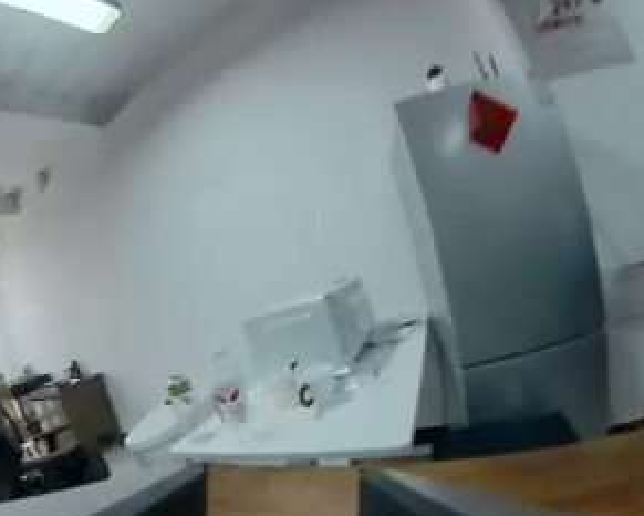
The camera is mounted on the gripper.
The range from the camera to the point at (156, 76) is 218 cm.
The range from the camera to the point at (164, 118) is 215 cm.
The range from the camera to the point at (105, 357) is 253 cm.
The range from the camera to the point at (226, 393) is 68 cm.
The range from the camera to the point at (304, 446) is 61 cm.
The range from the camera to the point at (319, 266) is 178 cm.
